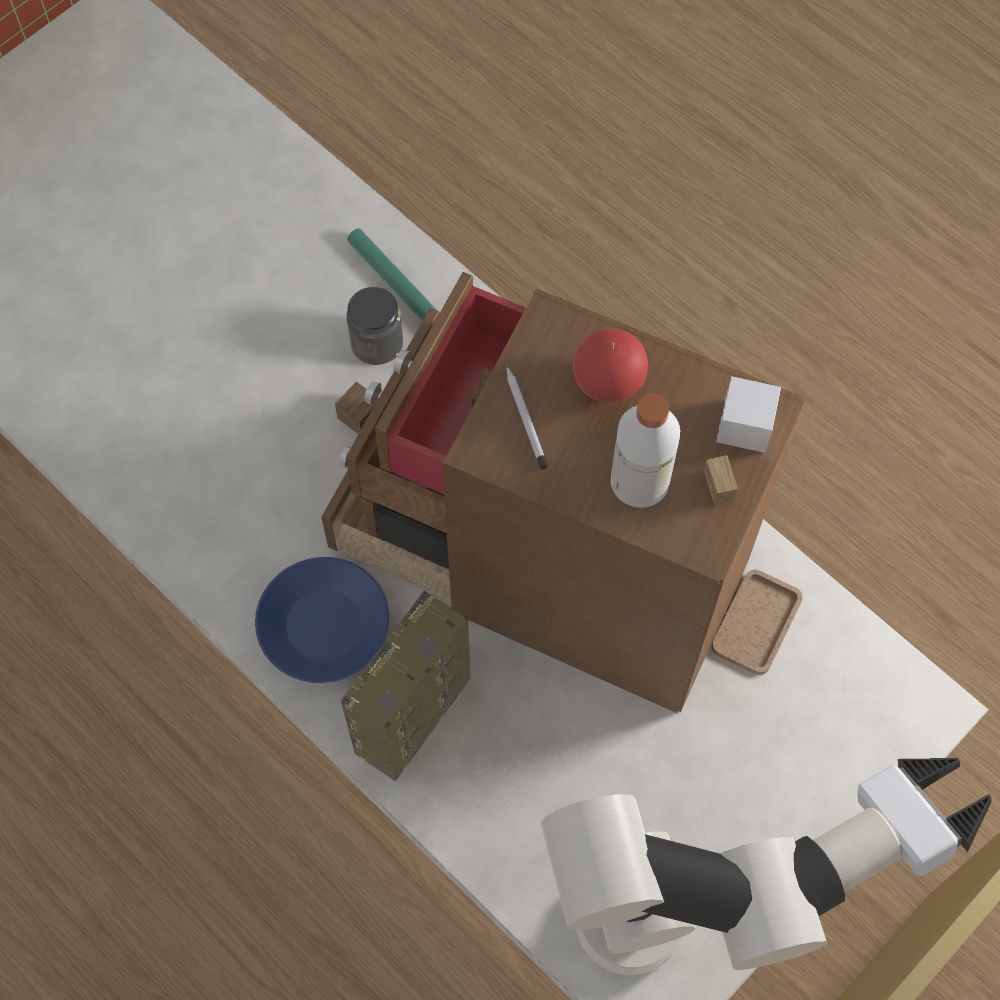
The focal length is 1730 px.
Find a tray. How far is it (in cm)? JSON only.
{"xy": [757, 622], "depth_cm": 214.7}
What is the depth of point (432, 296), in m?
2.342
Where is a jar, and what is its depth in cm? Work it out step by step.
Location: (374, 326)
Endpoints: (369, 287), (380, 364)
Size in pixels = sqrt((380 - 369)**2 + (364 - 287)**2) = 78 px
Physical size ~ 10.6 cm
Distance from the camera = focal length * physical size / size in pixels = 1730 * 10.6 / 78 = 235.1 cm
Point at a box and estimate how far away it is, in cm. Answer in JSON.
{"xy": [408, 685], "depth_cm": 189.5}
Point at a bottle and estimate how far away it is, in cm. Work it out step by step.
Location: (645, 452)
Endpoints: (615, 445), (675, 455)
Size in pixels = sqrt((675 - 615)**2 + (455 - 445)**2) = 61 px
Physical size ~ 5.8 cm
Distance from the camera = focal length * physical size / size in pixels = 1730 * 5.8 / 61 = 164.5 cm
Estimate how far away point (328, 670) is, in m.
2.108
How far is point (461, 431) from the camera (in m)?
1.773
